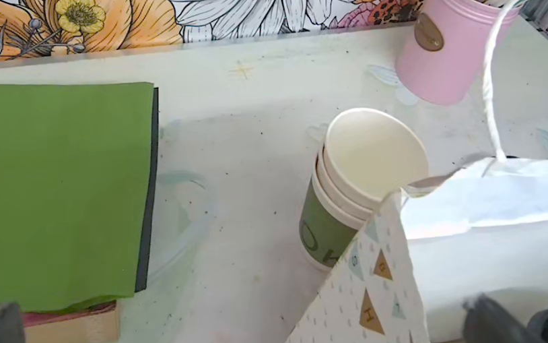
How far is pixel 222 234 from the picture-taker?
471 mm

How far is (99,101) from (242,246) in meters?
0.195

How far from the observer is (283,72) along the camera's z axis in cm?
62.4

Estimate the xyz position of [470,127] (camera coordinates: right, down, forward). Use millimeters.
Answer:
(266, -61, 639)

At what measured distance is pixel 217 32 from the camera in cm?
64.7

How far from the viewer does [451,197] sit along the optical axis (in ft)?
0.739

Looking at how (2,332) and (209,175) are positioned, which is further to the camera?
(209,175)

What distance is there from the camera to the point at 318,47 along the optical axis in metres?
0.670

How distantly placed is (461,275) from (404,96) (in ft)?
1.240

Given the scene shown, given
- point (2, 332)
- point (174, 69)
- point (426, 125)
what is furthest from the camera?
point (426, 125)

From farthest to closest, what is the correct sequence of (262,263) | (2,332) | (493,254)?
1. (262,263)
2. (493,254)
3. (2,332)

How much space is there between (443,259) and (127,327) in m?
0.264

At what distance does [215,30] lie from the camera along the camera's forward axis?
0.642 m

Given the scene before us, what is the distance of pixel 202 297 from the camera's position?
1.426 feet

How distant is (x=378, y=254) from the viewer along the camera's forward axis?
0.682 feet

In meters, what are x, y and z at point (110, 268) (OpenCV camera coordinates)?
(-0.126, 0.066, 0.361)

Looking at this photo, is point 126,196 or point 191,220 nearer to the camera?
point 126,196

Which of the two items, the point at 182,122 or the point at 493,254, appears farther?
the point at 182,122

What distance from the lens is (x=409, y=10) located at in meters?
0.765

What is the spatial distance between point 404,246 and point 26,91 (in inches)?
15.48

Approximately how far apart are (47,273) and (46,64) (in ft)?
1.014

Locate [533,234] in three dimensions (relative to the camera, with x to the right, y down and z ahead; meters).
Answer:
(0.150, 0.031, 0.288)

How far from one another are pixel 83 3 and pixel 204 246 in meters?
0.321
